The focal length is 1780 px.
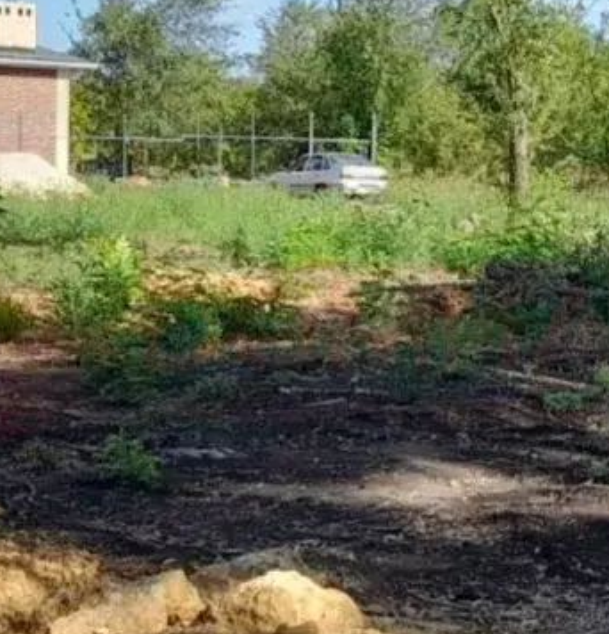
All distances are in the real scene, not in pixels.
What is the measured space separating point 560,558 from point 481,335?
4.66m

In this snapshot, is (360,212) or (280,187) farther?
(280,187)

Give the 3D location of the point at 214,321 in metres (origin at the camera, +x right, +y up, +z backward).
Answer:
(-0.48, -0.02, -9.57)

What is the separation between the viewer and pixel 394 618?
14.7 feet

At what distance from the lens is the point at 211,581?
14.7ft

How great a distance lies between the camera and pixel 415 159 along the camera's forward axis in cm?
3117

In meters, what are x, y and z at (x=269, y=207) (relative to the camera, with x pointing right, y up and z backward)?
(-0.34, 1.06, -17.31)

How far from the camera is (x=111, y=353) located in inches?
344

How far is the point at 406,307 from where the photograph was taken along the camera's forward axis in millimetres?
10881

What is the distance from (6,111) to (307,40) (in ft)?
27.6

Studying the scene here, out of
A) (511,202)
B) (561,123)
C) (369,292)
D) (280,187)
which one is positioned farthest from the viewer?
(280,187)

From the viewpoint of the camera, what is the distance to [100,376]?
26.9 feet

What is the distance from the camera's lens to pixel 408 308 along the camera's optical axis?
10857 millimetres

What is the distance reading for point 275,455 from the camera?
6.61 meters

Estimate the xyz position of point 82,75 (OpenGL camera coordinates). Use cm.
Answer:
(-409, 445, -3308)

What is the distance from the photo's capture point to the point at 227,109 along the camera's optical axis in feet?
111

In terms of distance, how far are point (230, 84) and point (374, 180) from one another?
858 cm

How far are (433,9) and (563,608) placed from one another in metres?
15.0

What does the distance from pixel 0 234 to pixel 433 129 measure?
17.2 m

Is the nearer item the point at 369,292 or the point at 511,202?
the point at 369,292

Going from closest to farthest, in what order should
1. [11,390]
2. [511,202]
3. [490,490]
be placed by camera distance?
[490,490] → [11,390] → [511,202]

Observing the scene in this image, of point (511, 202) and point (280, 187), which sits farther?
point (280, 187)

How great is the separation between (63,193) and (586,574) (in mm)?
16236
